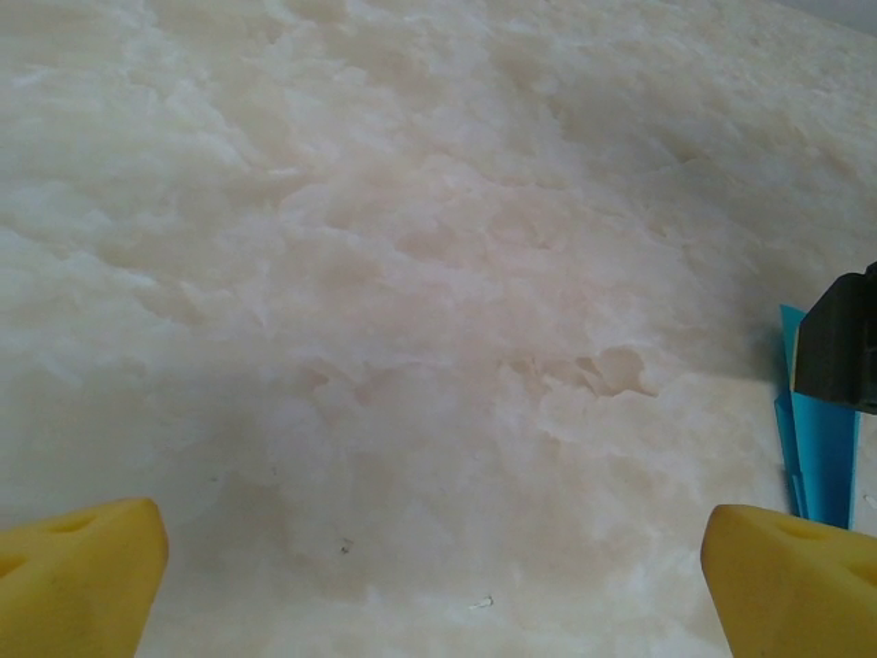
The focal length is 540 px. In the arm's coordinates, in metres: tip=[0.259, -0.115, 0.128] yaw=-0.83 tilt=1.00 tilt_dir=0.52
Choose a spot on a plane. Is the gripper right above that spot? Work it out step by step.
Plane: at (816, 453)
Spot straight below the gripper: (325, 579)
Offset right in the picture ~ 0.242 m
Offset up in the picture ~ 0.066 m
Picture right, in the arm's axes = (cos(yaw), sin(yaw)) = (cos(-0.83), sin(-0.83)) = (0.675, -0.738)
Picture up, in the arm's axes = (-sin(yaw), cos(yaw)) = (0.738, 0.675)
Move = offset right * picture right + offset up * picture up = 0.242 * (0.675, -0.738) + 0.066 * (0.738, 0.675) = (0.212, -0.134) m
New position = tip + move = (0.259, -0.115) + (0.212, -0.134) = (0.471, -0.249) m
Length of the move = sqrt(0.212**2 + (-0.134)**2) = 0.251 m
Lined up (within 0.02 m)? 0.251 >= 0.02, so no
